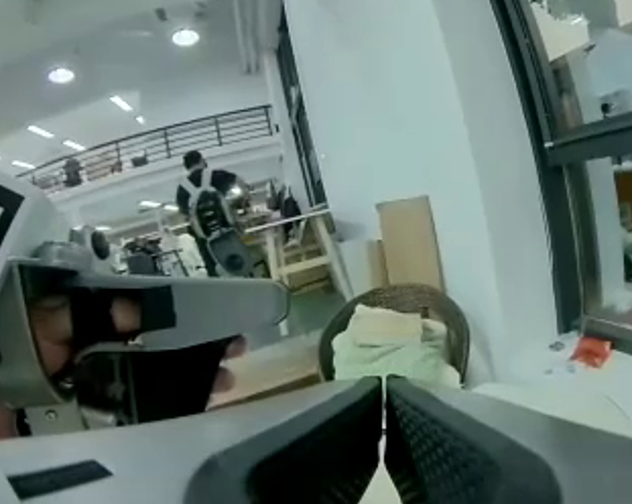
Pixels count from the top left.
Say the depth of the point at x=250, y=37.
214.5 inches
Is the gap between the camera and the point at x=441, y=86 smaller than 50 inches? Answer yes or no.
yes
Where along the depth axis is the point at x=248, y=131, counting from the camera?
264.9 inches
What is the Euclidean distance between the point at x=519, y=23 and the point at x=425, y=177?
25.3 inches
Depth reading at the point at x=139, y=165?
255.1 inches
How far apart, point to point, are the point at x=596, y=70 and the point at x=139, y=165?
303.9 inches
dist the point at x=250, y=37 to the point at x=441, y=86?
246.2 inches
